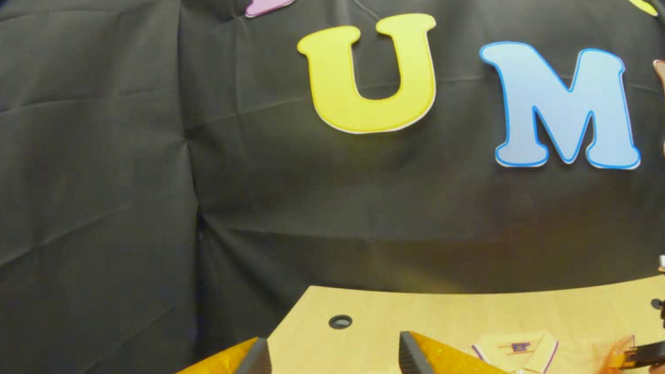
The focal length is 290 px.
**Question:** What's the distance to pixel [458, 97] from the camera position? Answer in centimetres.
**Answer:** 60.1cm

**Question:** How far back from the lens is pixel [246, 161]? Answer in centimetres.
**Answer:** 81.5cm

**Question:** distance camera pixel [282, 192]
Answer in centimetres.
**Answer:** 78.2cm

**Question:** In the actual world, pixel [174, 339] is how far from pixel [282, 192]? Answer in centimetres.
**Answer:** 67.6cm

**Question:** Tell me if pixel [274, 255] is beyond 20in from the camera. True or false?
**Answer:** true

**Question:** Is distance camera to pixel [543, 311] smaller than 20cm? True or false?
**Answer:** false

